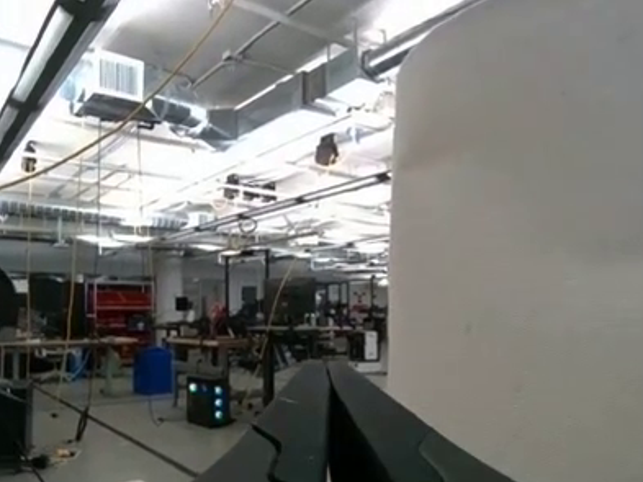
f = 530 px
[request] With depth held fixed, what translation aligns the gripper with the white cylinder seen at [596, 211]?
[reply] right by 9.0 centimeters and up by 2.2 centimeters
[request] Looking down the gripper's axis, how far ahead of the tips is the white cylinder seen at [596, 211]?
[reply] 6.8 centimeters
